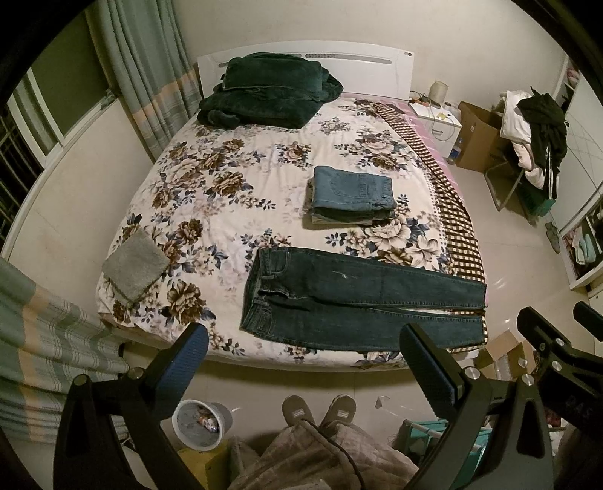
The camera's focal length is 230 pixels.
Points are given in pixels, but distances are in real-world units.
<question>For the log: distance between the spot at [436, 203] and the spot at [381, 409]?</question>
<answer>~40.4 in</answer>
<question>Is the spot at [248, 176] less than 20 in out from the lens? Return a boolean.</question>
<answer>False</answer>
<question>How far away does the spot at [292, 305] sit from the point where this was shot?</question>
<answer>Roughly 28.6 in.</answer>
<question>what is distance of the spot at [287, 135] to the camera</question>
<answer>Around 45.8 in.</answer>
